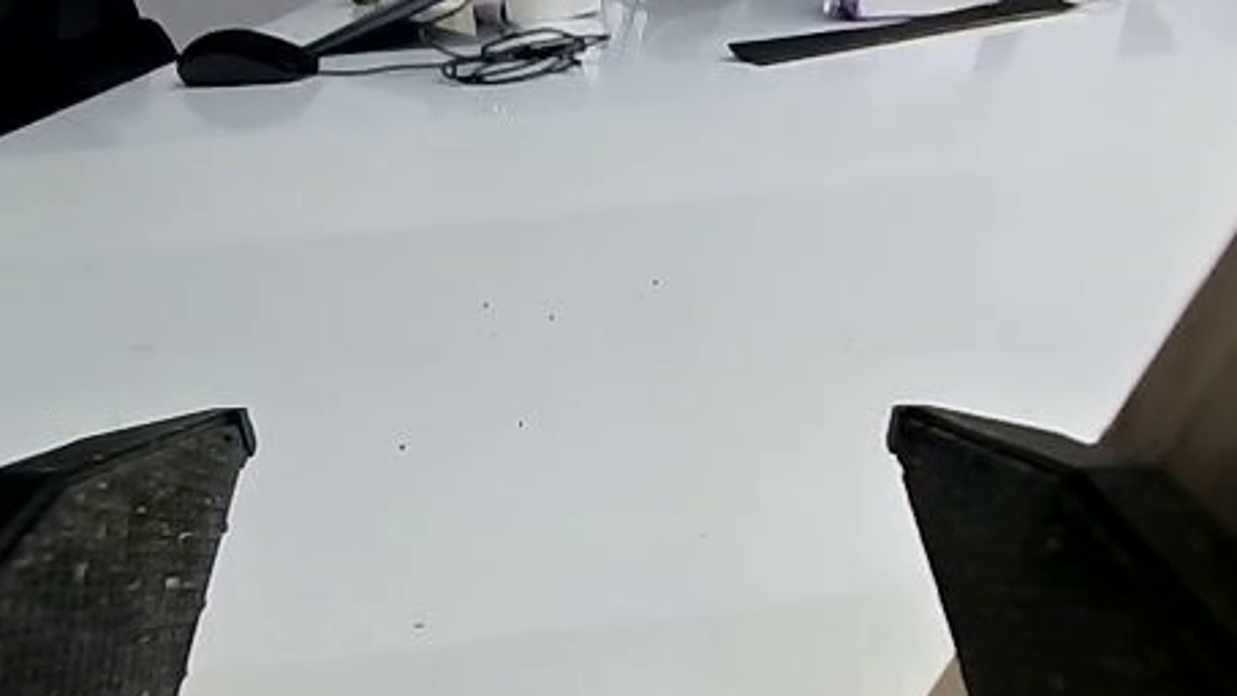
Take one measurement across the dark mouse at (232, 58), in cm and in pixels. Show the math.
True size ≈ 9.8 cm
Endpoints: (180, 58), (316, 58)
Size in pixels = 316 - 180 = 136 px
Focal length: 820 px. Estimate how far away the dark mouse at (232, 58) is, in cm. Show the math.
Depth = focal length * true size / size in pixels = 820 * 9.8 / 136 = 59.1 cm
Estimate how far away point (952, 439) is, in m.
0.084
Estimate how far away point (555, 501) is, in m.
0.168
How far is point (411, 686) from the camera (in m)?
0.133
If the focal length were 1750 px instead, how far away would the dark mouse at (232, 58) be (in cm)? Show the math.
Depth = focal length * true size / size in pixels = 1750 * 9.8 / 136 = 126.1 cm
